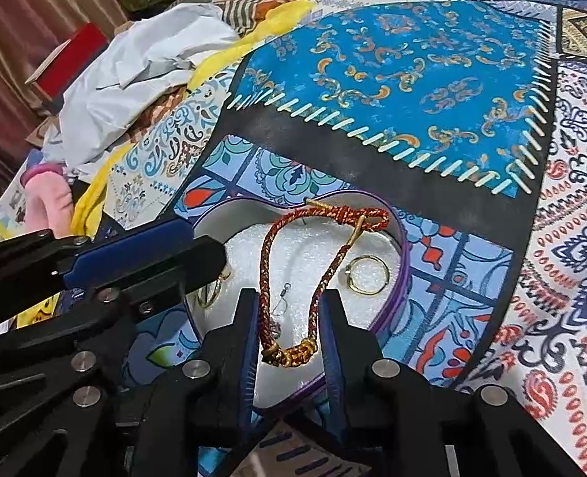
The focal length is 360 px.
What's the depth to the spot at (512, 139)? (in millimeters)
174
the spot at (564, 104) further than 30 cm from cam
No
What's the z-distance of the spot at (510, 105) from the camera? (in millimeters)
180
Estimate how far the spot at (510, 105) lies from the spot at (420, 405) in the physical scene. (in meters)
0.195
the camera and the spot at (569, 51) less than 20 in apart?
Yes
